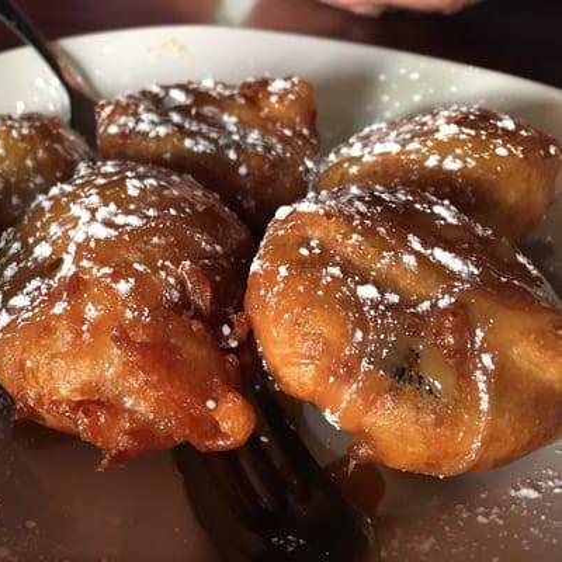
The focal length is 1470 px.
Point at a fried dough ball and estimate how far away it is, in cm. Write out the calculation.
Position in the image: (122, 314)
Edge pixels: (77, 176), (167, 446)
Size in the image = √((167 - 77)² + (446 - 176)²) = 285 px
True size ≈ 5.5 cm
Distance = focal length · true size / size in the image = 1470 · 5.5 / 285 = 28.4 cm
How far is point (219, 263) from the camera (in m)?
0.30
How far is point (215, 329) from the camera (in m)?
0.29
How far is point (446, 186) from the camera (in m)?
0.32
